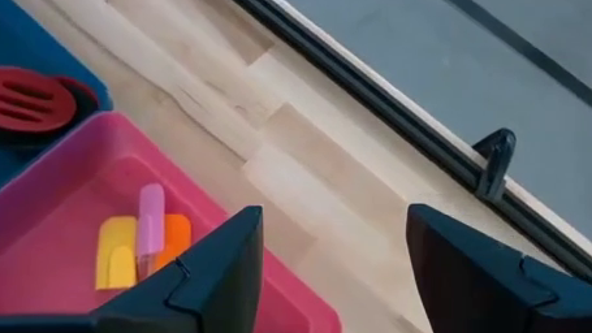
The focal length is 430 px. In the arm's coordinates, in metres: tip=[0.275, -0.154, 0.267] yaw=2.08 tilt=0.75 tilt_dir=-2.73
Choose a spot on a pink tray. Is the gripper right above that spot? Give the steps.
Pink tray: at (7, 266)
Spot straight below the gripper: (284, 295)
Offset right in the image: about -0.228 m
Offset up in the image: about 0.018 m
Image right, in the arm's axes = (cos(yaw), sin(yaw)) = (cos(2.08), sin(2.08)) = (-0.487, 0.873)
Image up, in the arm's axes = (-sin(yaw), cos(yaw)) = (-0.873, -0.487)
Move = offset right * image right + offset up * image up = -0.228 * (-0.487, 0.873) + 0.018 * (-0.873, -0.487) = (0.095, -0.208) m
Goal = tip + move = (0.275, -0.154) + (0.095, -0.208) = (0.370, -0.362) m
Length of the move = sqrt(0.095^2 + (-0.208)^2) = 0.229 m
Lined up (within 0.02 m)? 0.229 >= 0.02, so no
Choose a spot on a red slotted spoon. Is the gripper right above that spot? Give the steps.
Red slotted spoon: at (12, 96)
Spot straight below the gripper: (284, 295)
Offset right in the image: about -0.239 m
Offset up in the image: about 0.153 m
Image right, in the arm's axes = (cos(yaw), sin(yaw)) = (cos(2.08), sin(2.08)) = (-0.487, 0.873)
Image up, in the arm's axes = (-sin(yaw), cos(yaw)) = (-0.873, -0.487)
Move = offset right * image right + offset up * image up = -0.239 * (-0.487, 0.873) + 0.153 * (-0.873, -0.487) = (-0.017, -0.283) m
Goal = tip + move = (0.275, -0.154) + (-0.017, -0.283) = (0.258, -0.437) m
Length of the move = sqrt((-0.017)^2 + (-0.283)^2) = 0.284 m
Lined up (within 0.02 m)? 0.284 >= 0.02, so no
